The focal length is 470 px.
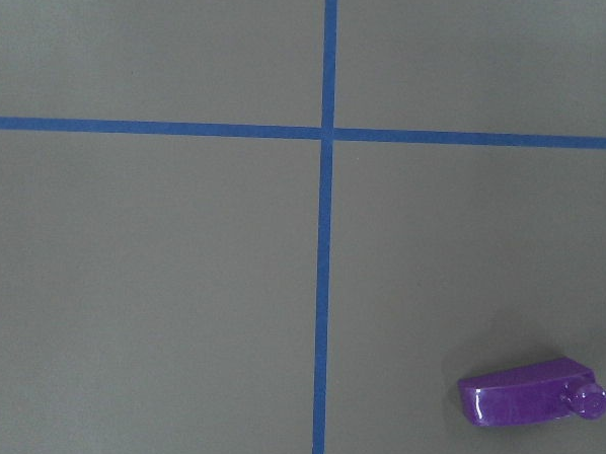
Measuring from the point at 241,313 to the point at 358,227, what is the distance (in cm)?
11.7

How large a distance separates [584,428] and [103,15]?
1.688 ft

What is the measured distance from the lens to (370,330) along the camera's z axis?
380 millimetres

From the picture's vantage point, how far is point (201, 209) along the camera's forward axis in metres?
0.38

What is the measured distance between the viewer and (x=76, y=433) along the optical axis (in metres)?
0.38

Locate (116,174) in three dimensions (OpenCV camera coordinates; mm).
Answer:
(-149, -42, 379)

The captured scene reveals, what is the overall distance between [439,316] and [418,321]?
1.8cm

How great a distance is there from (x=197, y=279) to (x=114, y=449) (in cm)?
15.3

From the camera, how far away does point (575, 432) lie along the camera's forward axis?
382 millimetres

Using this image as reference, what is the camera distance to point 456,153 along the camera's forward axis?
1.248 feet

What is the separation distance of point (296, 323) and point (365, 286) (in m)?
0.06

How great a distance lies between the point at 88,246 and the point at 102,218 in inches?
1.00

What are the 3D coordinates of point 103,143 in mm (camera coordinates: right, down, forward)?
(-158, -66, 378)

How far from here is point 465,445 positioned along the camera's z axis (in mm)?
382

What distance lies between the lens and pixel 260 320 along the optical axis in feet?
1.25

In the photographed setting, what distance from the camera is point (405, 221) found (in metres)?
0.38

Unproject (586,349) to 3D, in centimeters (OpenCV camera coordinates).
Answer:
(23.3, 10.1, 38.2)

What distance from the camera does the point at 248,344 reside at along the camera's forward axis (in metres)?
0.38
